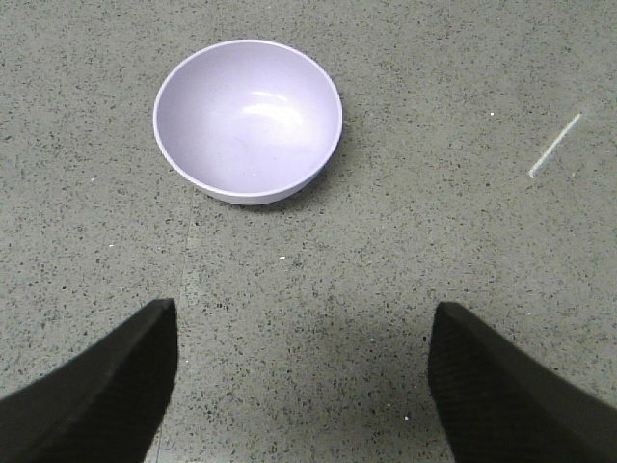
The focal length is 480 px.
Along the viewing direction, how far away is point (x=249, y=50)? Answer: 37.1 centimetres
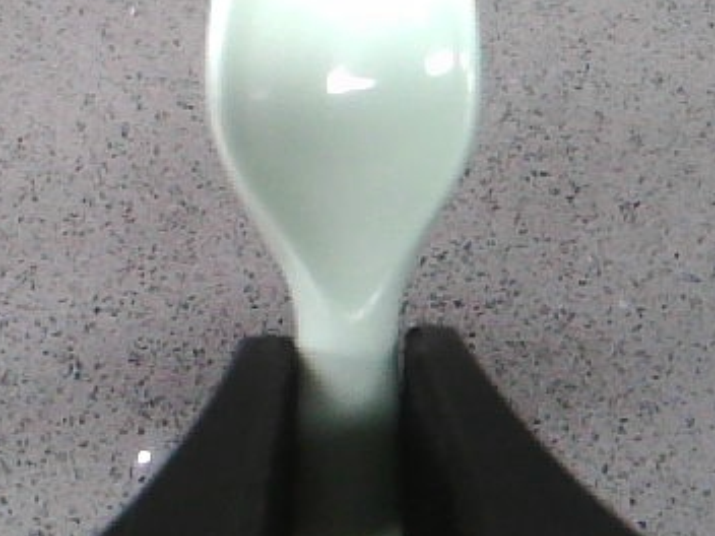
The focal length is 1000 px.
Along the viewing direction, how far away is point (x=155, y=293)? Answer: 34.6 centimetres
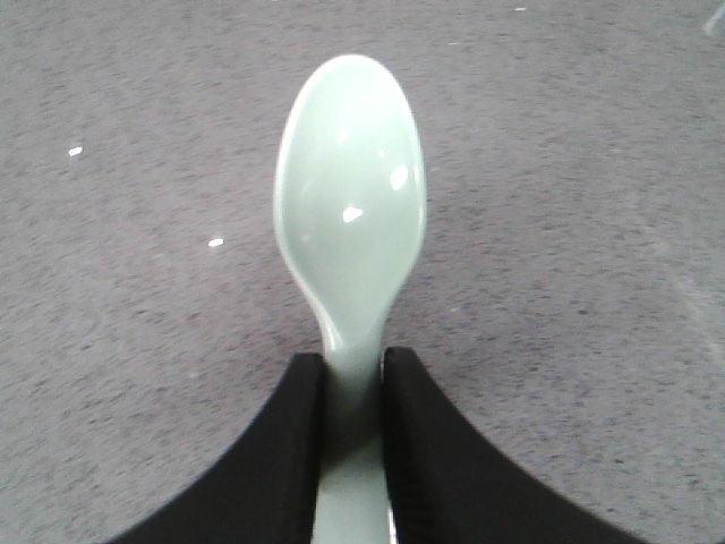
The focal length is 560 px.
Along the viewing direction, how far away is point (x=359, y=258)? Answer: 11.4 centimetres
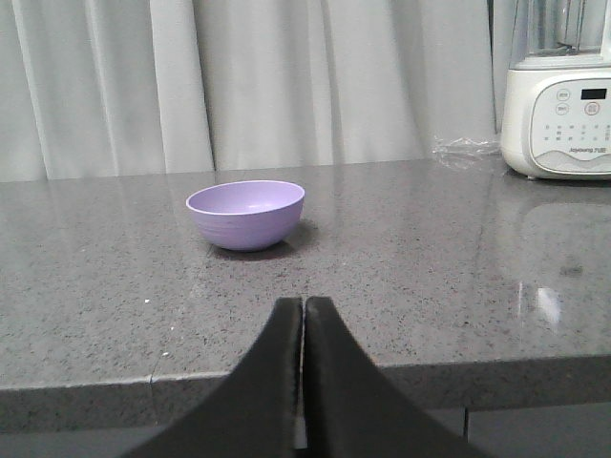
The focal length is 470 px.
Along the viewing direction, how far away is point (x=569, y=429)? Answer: 35.1 centimetres
